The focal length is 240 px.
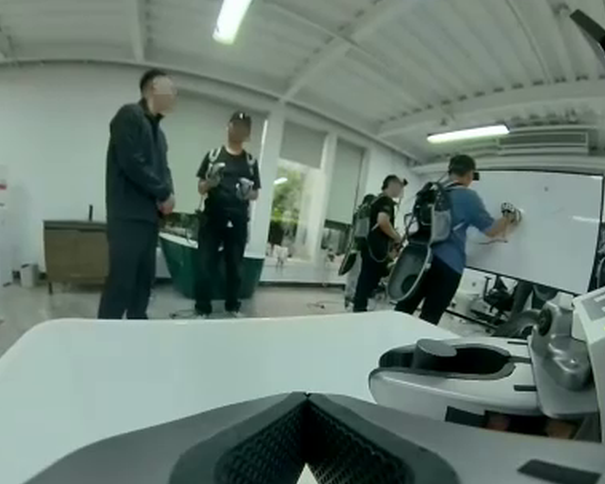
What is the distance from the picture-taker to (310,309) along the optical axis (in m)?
2.68

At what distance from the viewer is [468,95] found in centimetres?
235.3

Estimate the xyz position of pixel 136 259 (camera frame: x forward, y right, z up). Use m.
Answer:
(1.141, -0.886, -0.073)

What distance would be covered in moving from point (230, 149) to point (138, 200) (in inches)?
35.85

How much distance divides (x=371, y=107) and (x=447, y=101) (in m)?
1.07

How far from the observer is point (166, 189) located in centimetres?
116.2

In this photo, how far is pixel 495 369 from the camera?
0.13m

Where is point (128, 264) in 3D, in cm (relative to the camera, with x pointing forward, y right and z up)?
(110.1, -91.0, -9.5)

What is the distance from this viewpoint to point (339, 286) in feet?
13.23

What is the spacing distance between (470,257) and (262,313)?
6.552ft

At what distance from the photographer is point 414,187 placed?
14.604 ft

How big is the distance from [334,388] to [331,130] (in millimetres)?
3788

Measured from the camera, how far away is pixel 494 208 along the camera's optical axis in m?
1.70

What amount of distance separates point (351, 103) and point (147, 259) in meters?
3.34

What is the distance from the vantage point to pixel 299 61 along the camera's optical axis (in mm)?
2510

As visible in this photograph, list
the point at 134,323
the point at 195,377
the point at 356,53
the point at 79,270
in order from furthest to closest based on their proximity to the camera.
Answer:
the point at 356,53 → the point at 79,270 → the point at 134,323 → the point at 195,377

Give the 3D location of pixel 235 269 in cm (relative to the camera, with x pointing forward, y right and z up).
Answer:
(200.8, -57.4, -22.5)

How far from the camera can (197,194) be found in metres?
3.00

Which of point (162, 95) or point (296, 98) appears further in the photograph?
point (296, 98)

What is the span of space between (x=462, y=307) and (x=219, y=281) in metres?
3.25

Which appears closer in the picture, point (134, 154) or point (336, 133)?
point (134, 154)

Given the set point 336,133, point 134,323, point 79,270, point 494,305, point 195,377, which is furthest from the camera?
point 336,133
